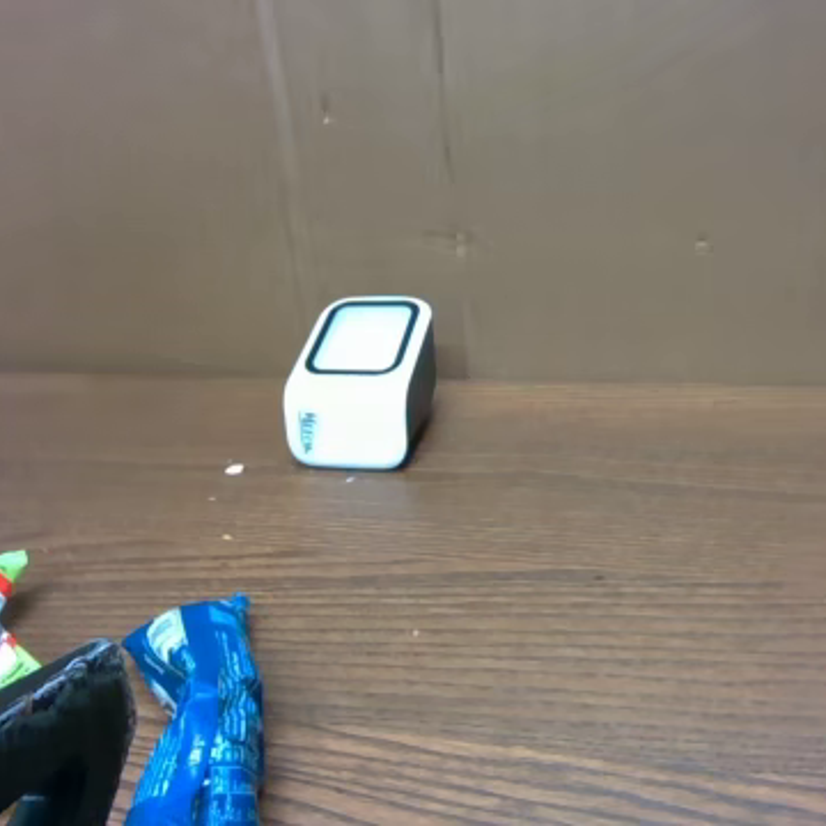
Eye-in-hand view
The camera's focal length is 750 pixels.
Plotting raw top-origin pixel (x, y) centers on a standard y-up chart, which point sits nearer the chart's top, the white rounded-square plastic scanner or the blue foil packet at column 189, row 645?
=> the blue foil packet
If someone crossed the white rounded-square plastic scanner over to the gripper's opposite side, would it move right or left as seen by the camera?
=> right
In normalised coordinates running from -1 at the right edge to +1 at the left edge, is the blue foil packet at column 189, row 645's horizontal coordinate positive or negative?
=> positive
If a card slides sideways across the lens and the white rounded-square plastic scanner is still visible after the blue foil packet at column 189, row 645 is hidden, which side did the card come from, right or left?
=> left
Which is safer from a crop that removes the bottom part of the photo, the blue foil packet at column 189, row 645 or the white rounded-square plastic scanner?
=> the white rounded-square plastic scanner
Is the sign of range_to(the blue foil packet at column 189, row 645) minus range_to(the white rounded-square plastic scanner) negative or positive?
=> negative
